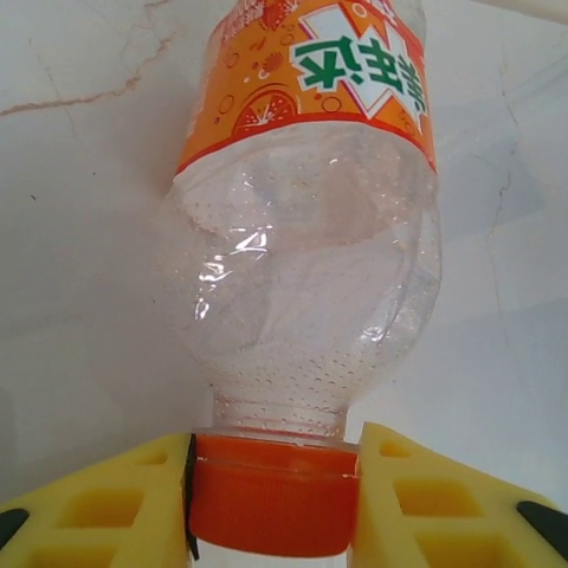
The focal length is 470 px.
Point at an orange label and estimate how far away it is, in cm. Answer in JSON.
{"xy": [295, 62], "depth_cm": 8.6}
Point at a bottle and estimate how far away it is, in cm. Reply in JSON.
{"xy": [301, 266], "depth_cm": 7.6}
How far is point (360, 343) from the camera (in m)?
0.075
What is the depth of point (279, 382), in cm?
7.6
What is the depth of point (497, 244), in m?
0.215
